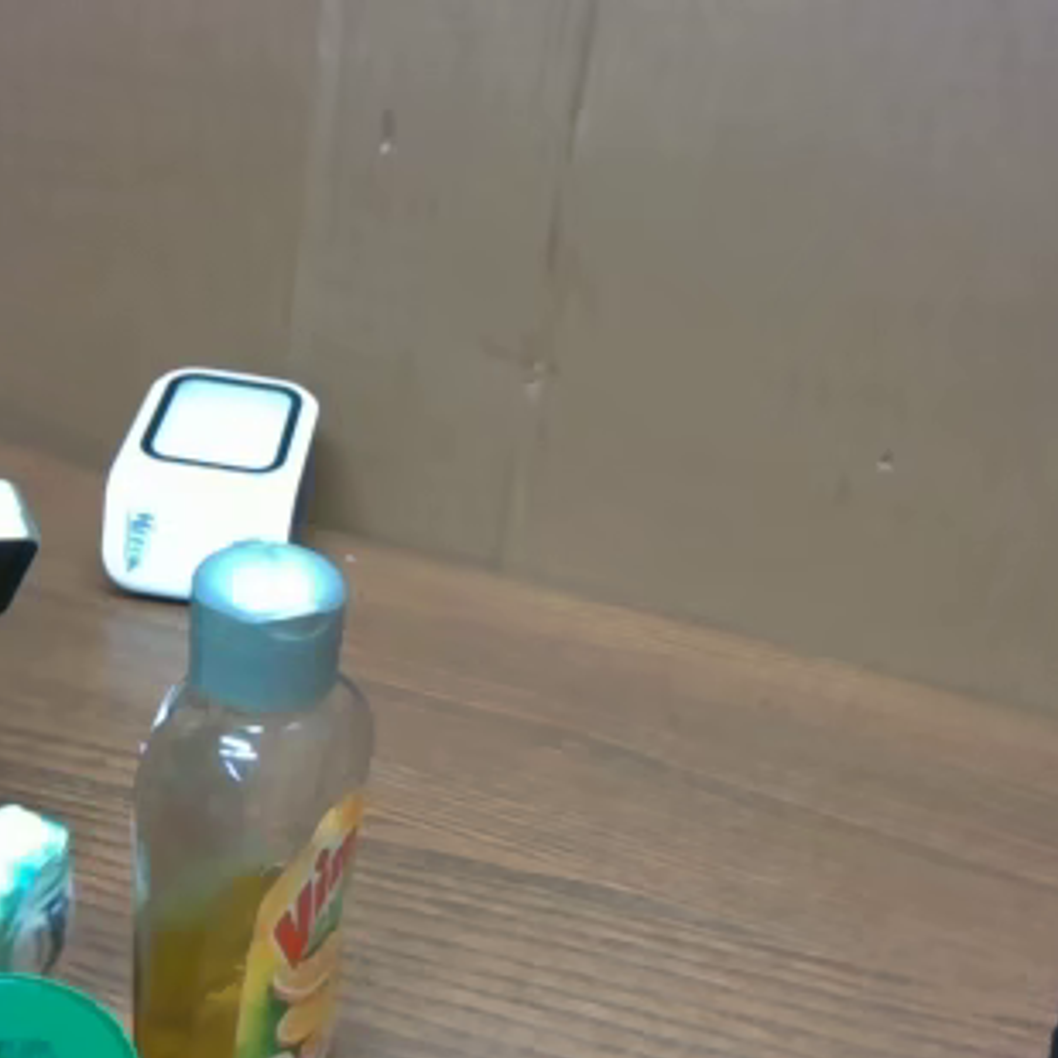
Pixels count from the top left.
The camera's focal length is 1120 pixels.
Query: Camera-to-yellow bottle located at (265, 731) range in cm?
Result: 22.3 cm.
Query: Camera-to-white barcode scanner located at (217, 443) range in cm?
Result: 56.3 cm.
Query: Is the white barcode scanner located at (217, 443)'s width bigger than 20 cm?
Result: Nope.
